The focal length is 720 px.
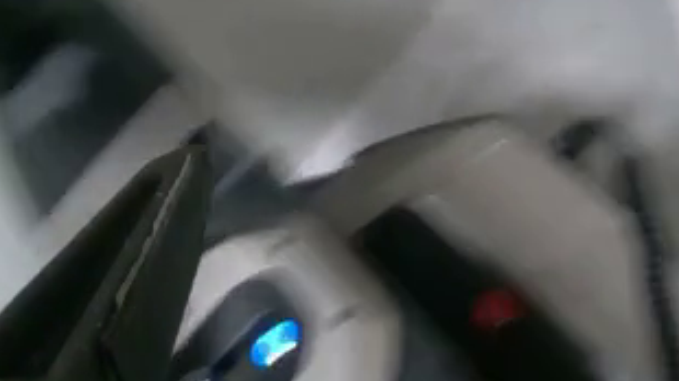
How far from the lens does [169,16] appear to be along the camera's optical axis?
845 mm

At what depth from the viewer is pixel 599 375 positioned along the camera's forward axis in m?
0.547

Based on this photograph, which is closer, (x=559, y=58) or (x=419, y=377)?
(x=419, y=377)

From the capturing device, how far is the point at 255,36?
90.4 centimetres

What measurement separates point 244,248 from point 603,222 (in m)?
0.317

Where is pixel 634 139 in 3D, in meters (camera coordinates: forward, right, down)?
(0.765, 0.329, -0.057)

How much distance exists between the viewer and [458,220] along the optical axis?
2.100ft

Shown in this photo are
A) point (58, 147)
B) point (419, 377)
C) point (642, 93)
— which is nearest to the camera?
point (419, 377)

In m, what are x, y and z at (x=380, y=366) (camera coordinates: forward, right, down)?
(0.369, 0.022, 0.091)

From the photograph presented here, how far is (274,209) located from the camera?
447 mm

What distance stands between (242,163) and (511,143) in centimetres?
27.9

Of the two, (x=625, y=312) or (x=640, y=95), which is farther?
(x=640, y=95)

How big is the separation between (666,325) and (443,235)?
20.3 centimetres

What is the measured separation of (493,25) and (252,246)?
59.5 cm

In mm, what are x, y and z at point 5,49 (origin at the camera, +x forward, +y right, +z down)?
(565, -245, -105)

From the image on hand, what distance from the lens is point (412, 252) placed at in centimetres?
63.7

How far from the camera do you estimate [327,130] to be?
103.0 cm

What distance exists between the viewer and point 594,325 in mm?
565

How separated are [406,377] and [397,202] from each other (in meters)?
0.312

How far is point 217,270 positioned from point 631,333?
0.333 meters

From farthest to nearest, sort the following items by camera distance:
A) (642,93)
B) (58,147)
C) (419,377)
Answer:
(642,93) > (58,147) > (419,377)

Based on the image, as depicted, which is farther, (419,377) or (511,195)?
(511,195)

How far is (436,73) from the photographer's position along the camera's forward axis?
943 millimetres
